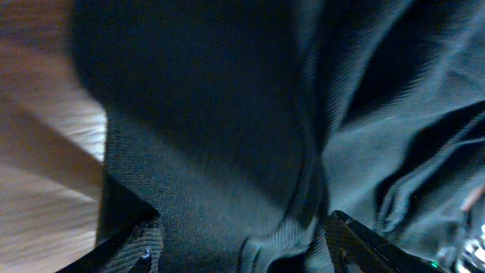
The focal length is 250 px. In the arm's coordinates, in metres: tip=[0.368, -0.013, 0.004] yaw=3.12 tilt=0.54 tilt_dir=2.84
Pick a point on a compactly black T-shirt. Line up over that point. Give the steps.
Compactly black T-shirt: at (280, 101)
Going straight down, the gripper lands at: (224, 197)
Offset right in the image ≈ 0.028 m
Offset up in the image ≈ 0.038 m
Image right, in the arm's axes = (cos(yaw), sin(yaw)) = (cos(3.12), sin(3.12)) = (-1.000, 0.022)
Image up, in the arm's axes = (-sin(yaw), cos(yaw)) = (-0.022, -1.000)
Move = offset right · image right + offset up · image up = 0.028 · (-1.000, 0.022) + 0.038 · (-0.022, -1.000) = (-0.029, -0.037) m
Goal = tip + move = (0.368, -0.013) + (-0.029, -0.037) = (0.339, -0.050) m
Length of the move = √((-0.029)² + (-0.037)²) = 0.047 m
Lined up before the move (within 0.02 m)? 0.047 ≥ 0.02, so no
